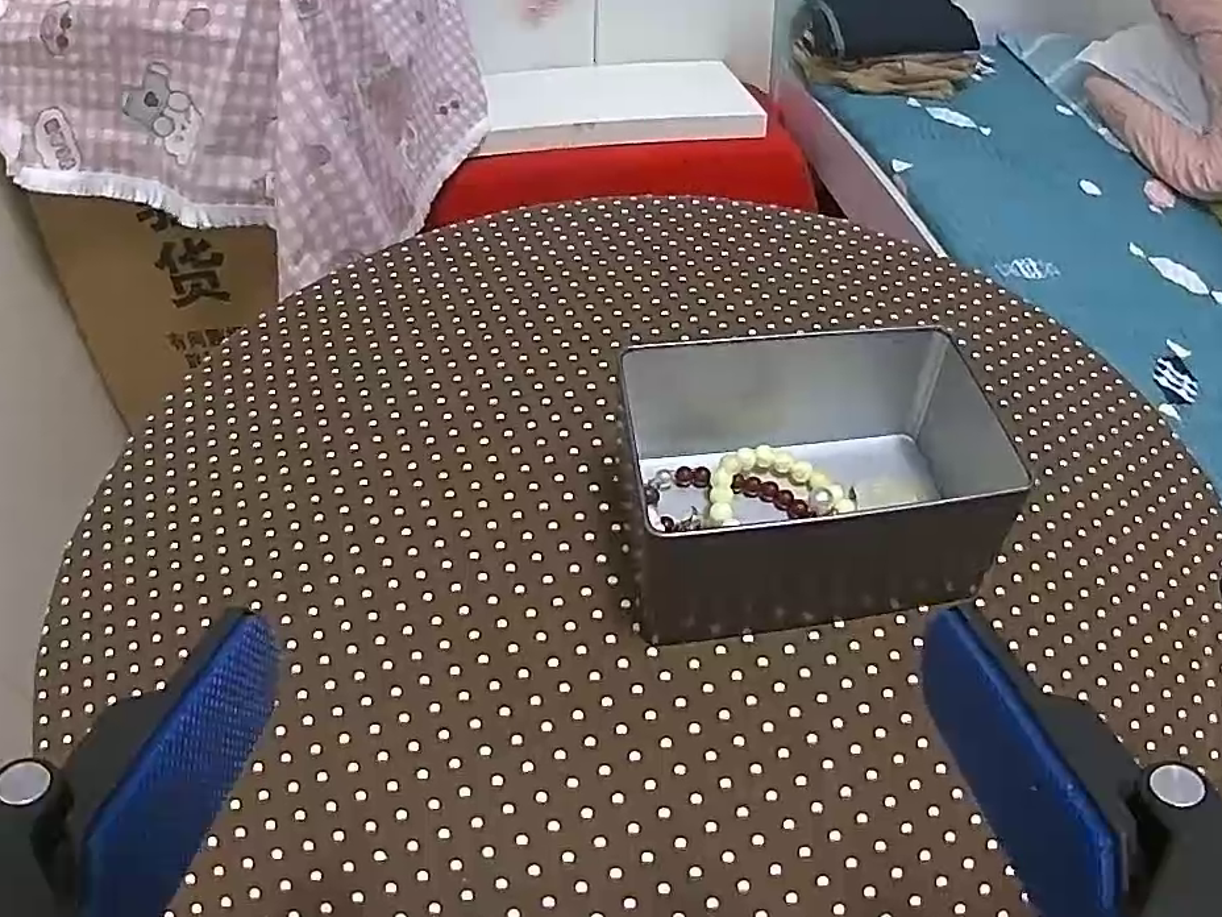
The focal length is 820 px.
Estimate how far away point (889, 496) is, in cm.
33.6
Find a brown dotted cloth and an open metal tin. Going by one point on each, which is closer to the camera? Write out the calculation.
Brown dotted cloth: at (536, 837), depth: about 24.4 cm
Open metal tin: at (813, 575), depth: about 27.7 cm
Depths: 24.4 < 27.7
Closer to the camera: brown dotted cloth
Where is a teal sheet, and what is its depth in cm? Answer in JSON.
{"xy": [1195, 297], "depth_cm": 96.1}
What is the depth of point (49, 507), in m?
0.911
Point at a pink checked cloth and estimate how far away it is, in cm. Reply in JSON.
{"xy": [233, 57], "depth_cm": 76.5}
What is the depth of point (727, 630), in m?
0.296
